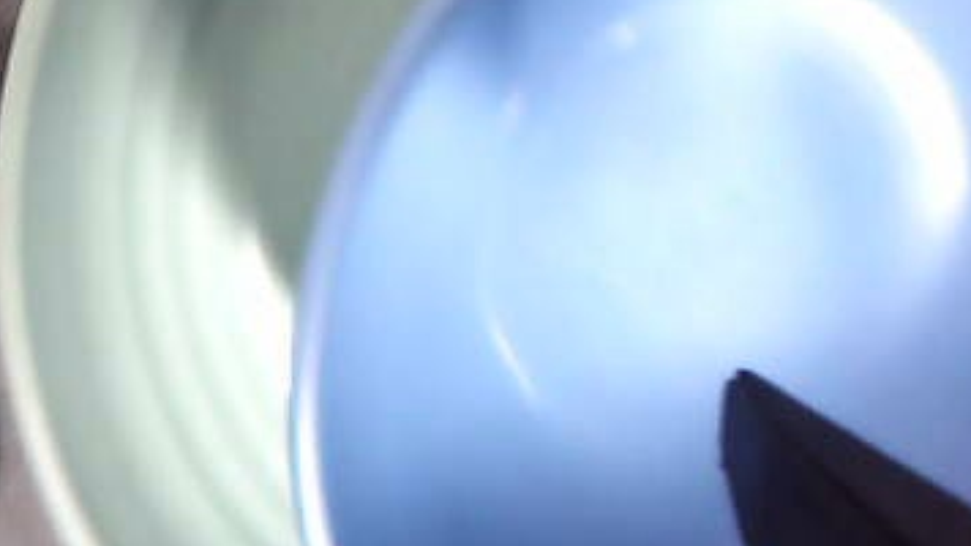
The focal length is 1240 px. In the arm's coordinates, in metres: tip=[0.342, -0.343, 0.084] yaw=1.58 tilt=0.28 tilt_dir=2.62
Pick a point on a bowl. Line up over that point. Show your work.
Bowl: pixel (754, 200)
Where the gripper would land: (357, 375)
Error right in the picture ~ 0.063 m
Error up in the picture ~ 0.010 m
Picture right, in the arm's axes = (cos(yaw), sin(yaw)) = (cos(1.58), sin(1.58)) = (-0.009, 1.000)
Picture up, in the arm's axes = (-sin(yaw), cos(yaw)) = (-1.000, -0.009)
Move = error right * picture right + error up * picture up = 0.063 * (-0.009, 1.000) + 0.010 * (-1.000, -0.009) = (-0.011, 0.063) m
Target = tip + move = (0.342, -0.343) + (-0.011, 0.063) = (0.331, -0.280) m
Length of the move = sqrt((-0.011)**2 + 0.063**2) = 0.064 m
Lined up before the move (within 0.02 m)? 0.064 >= 0.02, so no
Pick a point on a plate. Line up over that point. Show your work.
Plate: pixel (195, 6)
Where the gripper would land: (357, 375)
Error right in the picture ~ -0.017 m
Error up in the picture ~ 0.039 m
Picture right, in the arm's axes = (cos(yaw), sin(yaw)) = (cos(1.58), sin(1.58)) = (-0.009, 1.000)
Picture up, in the arm's axes = (-sin(yaw), cos(yaw)) = (-1.000, -0.009)
Move = error right * picture right + error up * picture up = -0.017 * (-0.009, 1.000) + 0.039 * (-1.000, -0.009) = (-0.039, -0.017) m
Target = tip + move = (0.342, -0.343) + (-0.039, -0.017) = (0.303, -0.360) m
Length of the move = sqrt((-0.039)**2 + (-0.017)**2) = 0.043 m
Lined up before the move (within 0.02 m)? 0.043 >= 0.02, so no
